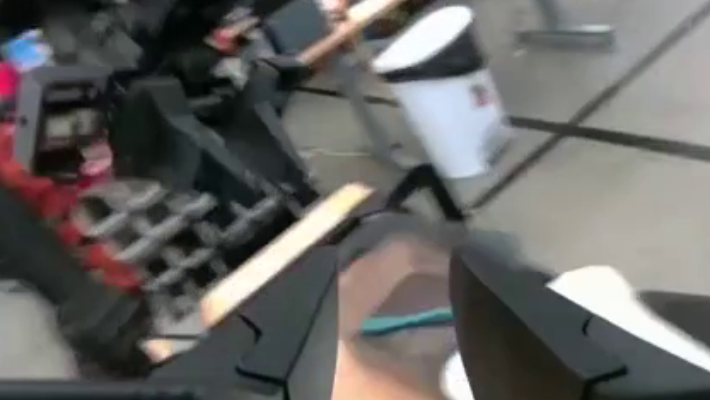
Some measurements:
depth from camera for point x=378, y=236
Answer in metres. Digits only. 0.61
please estimate depth for point x=591, y=41
Answer in metres. Digits only. 2.80
Compute the depth difference, point x=500, y=76 minus point x=258, y=23. Answer in metres. Digits only. 0.86
Range to point x=164, y=231? Answer in metres. Digits only. 2.17
So how far away from us is point x=663, y=98 in this picture? Answer in metres. Digits only. 2.15
What's the range from the camera to point x=398, y=274? Answer in metres. Digits only. 0.63
Now find how far point x=591, y=41 is from point x=398, y=274. Answer in metres. Digits only. 2.61
